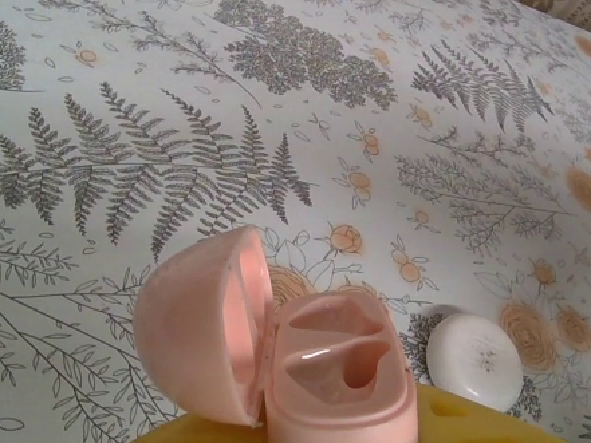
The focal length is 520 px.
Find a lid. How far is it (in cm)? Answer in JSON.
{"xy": [203, 321], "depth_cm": 6.3}
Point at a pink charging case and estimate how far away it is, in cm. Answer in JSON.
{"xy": [334, 387], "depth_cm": 7.5}
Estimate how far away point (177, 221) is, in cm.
23.5
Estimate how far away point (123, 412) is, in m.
0.182
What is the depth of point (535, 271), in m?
0.326
